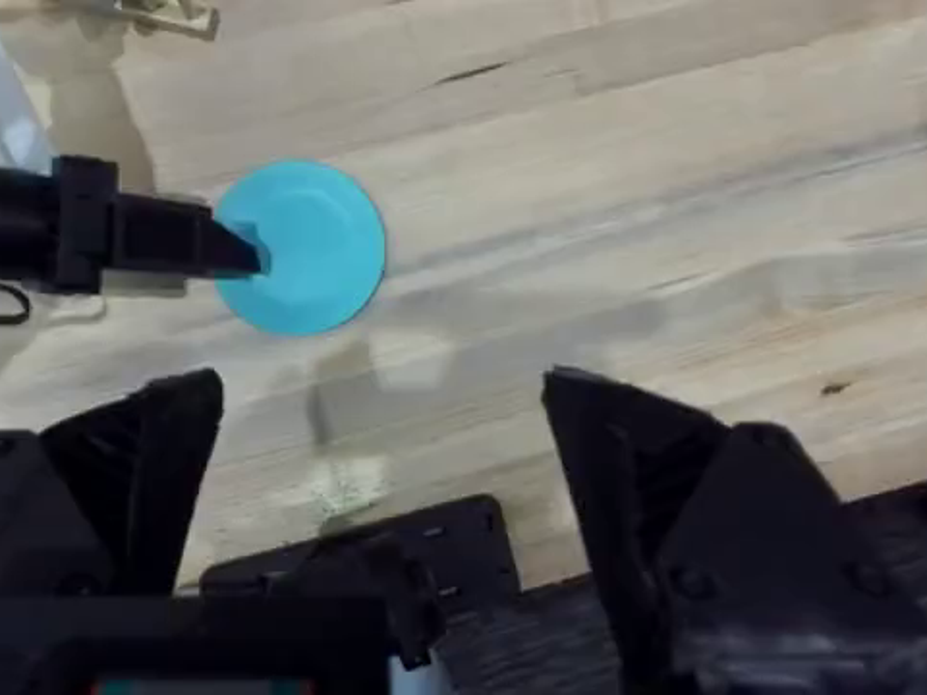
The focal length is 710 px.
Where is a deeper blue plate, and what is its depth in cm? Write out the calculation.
Pixel: (298, 209)
Edge pixels: (298, 160), (303, 332)
Size in the image = sqrt((303 - 298)^2 + (332 - 160)^2) = 172 px
Actual size: about 11.3 cm
Distance = focal length * actual size / size in the image = 710 * 11.3 / 172 = 46.6 cm
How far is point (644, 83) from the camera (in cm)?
48.2
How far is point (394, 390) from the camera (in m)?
0.469
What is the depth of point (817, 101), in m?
0.488
